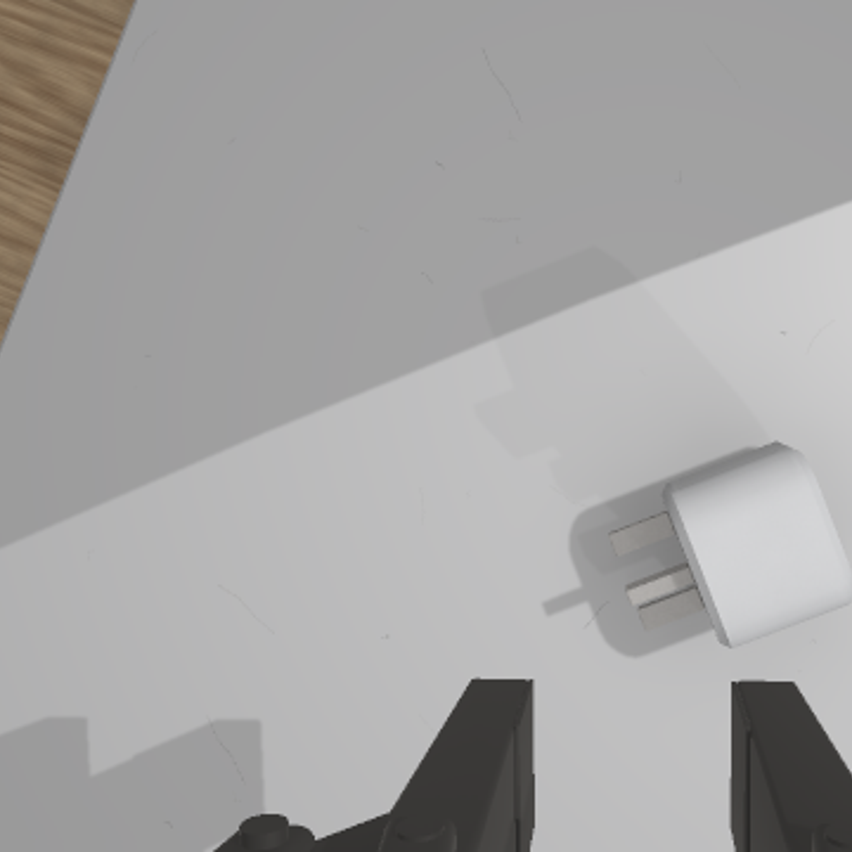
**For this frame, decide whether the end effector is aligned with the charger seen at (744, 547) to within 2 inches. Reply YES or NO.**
YES

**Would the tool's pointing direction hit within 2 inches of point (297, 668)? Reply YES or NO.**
NO

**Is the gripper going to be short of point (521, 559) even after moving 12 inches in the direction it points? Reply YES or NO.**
NO

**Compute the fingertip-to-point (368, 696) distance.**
around 7 inches

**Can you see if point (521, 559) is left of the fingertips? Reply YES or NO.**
YES

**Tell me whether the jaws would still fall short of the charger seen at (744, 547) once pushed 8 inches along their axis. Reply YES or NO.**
NO

